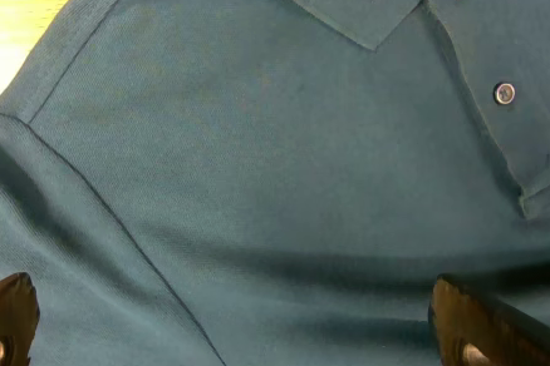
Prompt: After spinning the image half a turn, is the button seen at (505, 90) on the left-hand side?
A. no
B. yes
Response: B

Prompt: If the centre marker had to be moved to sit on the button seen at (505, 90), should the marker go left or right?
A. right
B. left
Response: A

